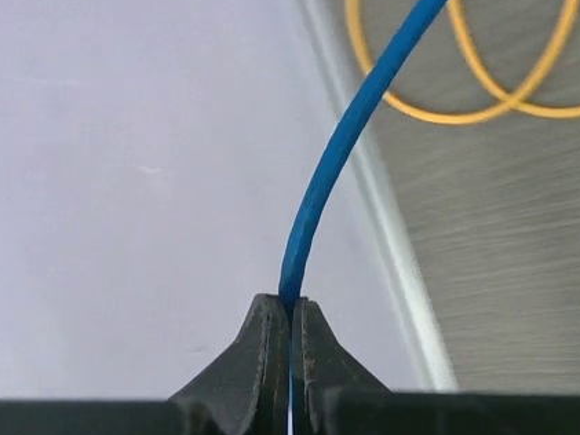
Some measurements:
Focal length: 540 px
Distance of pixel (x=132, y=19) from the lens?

39.1 cm

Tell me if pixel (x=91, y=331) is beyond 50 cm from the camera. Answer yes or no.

No

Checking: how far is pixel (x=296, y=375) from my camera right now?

8.7 cm

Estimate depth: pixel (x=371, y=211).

46.2 cm

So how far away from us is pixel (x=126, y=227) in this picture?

35.7 cm

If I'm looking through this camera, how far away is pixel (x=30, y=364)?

30.3 cm

